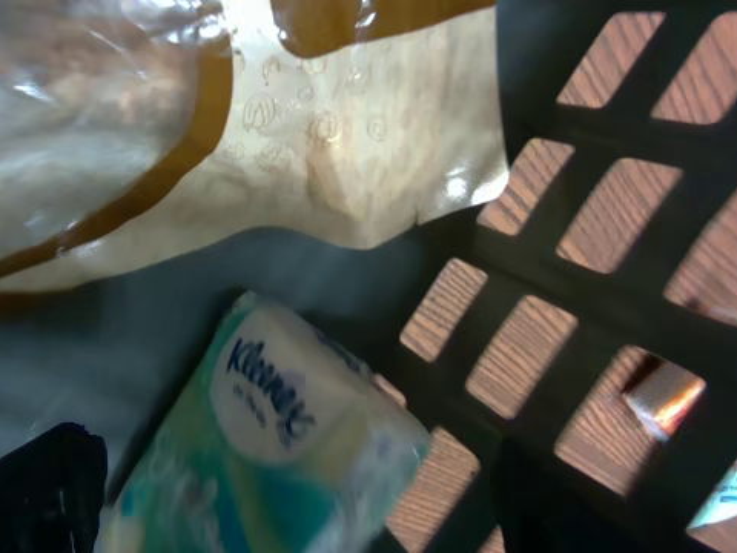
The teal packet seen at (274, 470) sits 0.7 centimeters from the gripper's fingertips.
